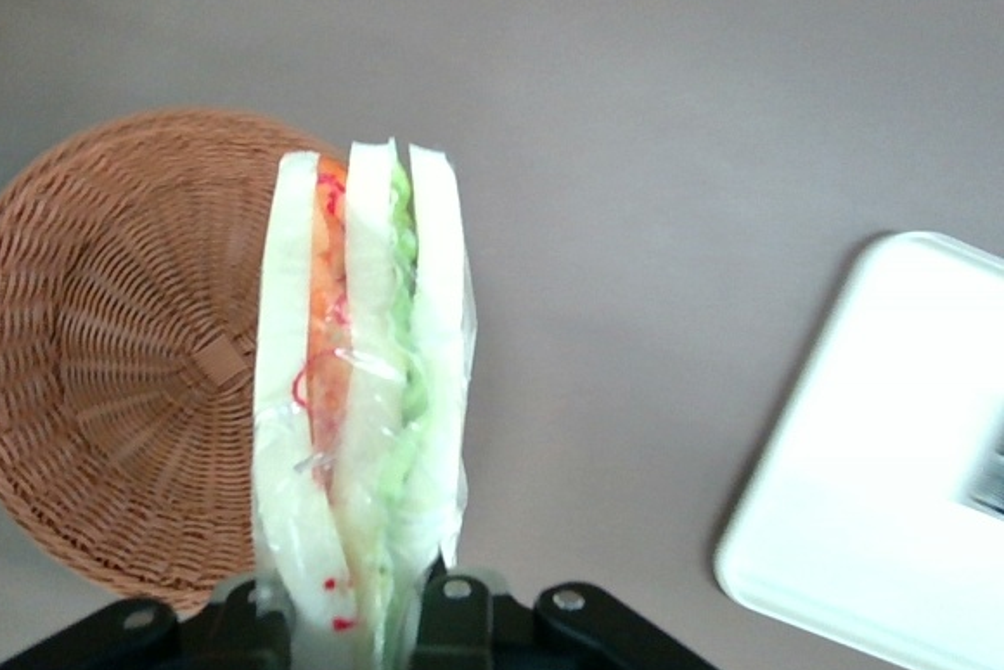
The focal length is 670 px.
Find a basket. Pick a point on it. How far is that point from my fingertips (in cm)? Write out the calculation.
Where the fingertips would meet: pixel (405, 528), depth ~ 16.3 cm
Basket: pixel (106, 295), depth ~ 41.2 cm
Forward = object depth - fingertip depth = 41.2 - 16.3 = 24.9 cm
Right of the fingertips ~ -20.2 cm
Down from the fingertips ~ -6.4 cm
Distance = sqrt(forward**2 + right**2 + down**2) = sqrt(24.9**2 + (-20.2)**2 + (-6.4)**2) = 32.7 cm
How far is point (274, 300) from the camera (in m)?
0.138
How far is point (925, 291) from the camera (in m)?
0.417
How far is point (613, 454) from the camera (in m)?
0.439
